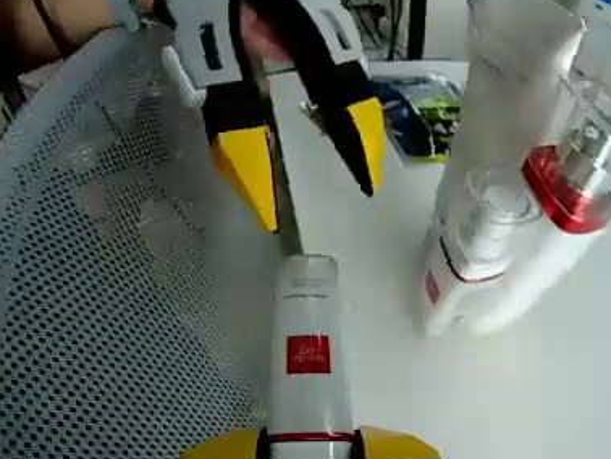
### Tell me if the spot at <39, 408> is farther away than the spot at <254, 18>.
No.

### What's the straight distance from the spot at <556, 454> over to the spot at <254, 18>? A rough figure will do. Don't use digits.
Three hundred twenty-three millimetres.

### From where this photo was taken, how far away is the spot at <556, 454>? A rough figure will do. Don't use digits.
One hundred thirty-nine millimetres.

